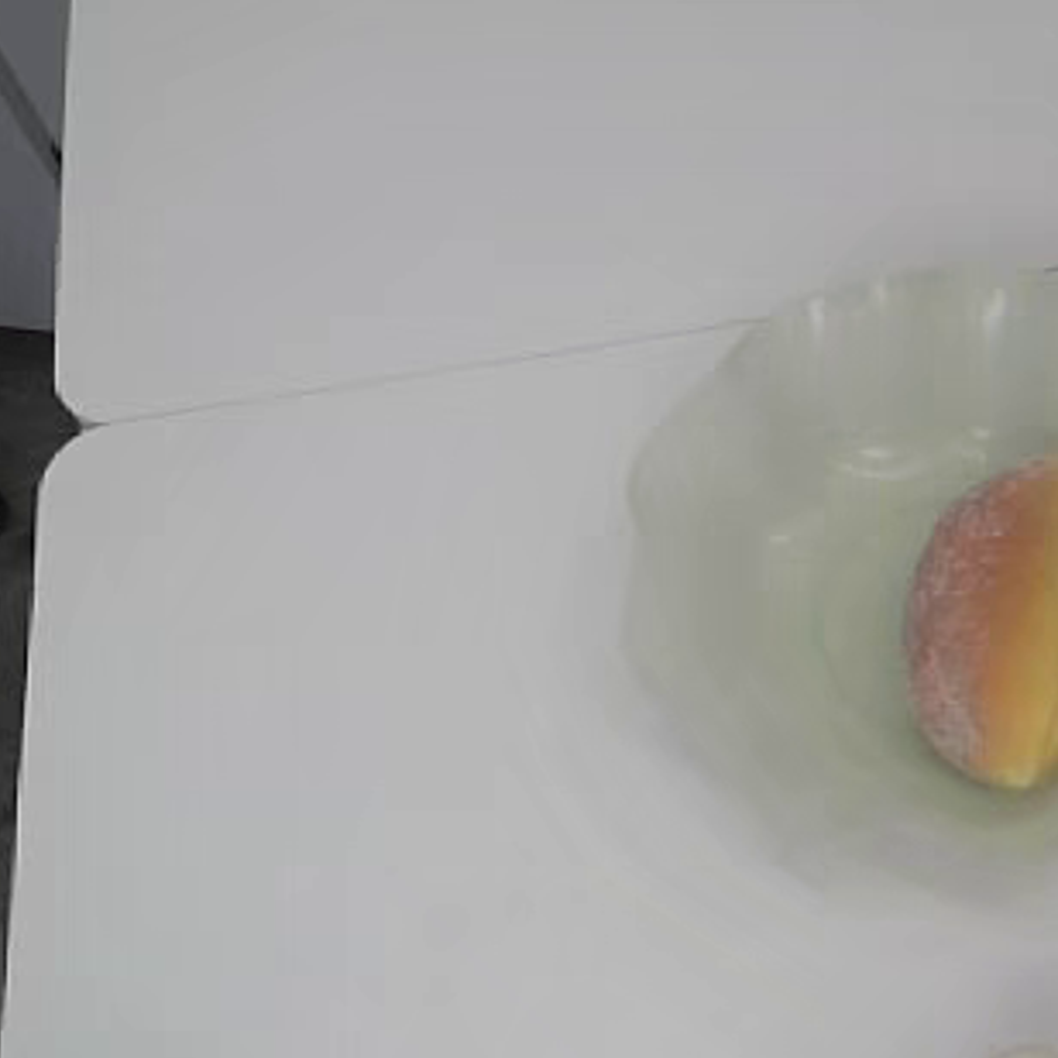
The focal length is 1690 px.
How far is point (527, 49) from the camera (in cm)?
73.5
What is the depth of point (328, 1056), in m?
0.567
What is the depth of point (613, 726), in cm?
60.0
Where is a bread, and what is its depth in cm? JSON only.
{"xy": [1021, 561], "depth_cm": 53.1}
